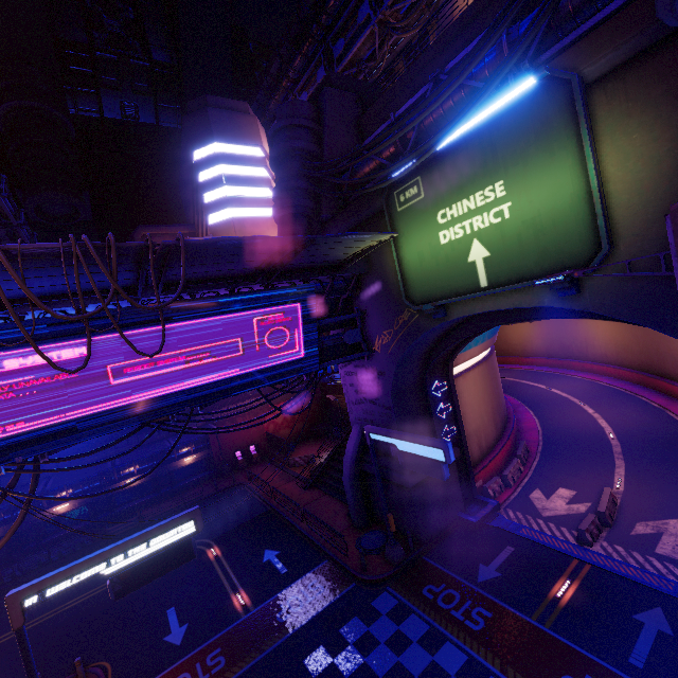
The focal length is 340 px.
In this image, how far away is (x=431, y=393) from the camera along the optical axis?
20047 millimetres

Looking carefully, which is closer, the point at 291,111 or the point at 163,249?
the point at 163,249

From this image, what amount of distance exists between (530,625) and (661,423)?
2263 centimetres

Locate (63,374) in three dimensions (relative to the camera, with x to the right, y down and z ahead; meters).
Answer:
(-8.83, 1.14, 10.84)

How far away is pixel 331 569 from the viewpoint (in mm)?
18453

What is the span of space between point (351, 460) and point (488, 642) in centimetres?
1037

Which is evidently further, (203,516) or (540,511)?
(203,516)

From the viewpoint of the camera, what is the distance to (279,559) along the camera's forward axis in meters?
20.2

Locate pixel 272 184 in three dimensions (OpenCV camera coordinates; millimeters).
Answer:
(-8405, -19566, 43031)

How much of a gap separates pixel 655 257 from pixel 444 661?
15089mm

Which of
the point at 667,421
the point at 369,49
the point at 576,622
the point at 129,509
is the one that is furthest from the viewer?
the point at 369,49

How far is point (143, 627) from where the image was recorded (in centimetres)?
1725

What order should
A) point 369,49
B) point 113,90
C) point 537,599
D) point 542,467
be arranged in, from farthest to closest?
point 113,90, point 369,49, point 542,467, point 537,599

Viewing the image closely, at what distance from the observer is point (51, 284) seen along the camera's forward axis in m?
9.77

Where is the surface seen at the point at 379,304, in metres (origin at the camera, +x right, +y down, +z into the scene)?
(2.15, -1.82, 17.89)

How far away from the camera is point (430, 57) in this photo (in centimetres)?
1581

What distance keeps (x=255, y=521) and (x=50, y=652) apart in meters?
11.8

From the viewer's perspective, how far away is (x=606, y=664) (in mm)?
11234

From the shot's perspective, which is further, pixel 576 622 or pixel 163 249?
pixel 576 622

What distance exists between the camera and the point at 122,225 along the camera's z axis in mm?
59156

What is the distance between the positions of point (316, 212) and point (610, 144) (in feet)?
42.8

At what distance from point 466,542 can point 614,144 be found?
1855 cm

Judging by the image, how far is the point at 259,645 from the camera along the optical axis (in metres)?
14.8
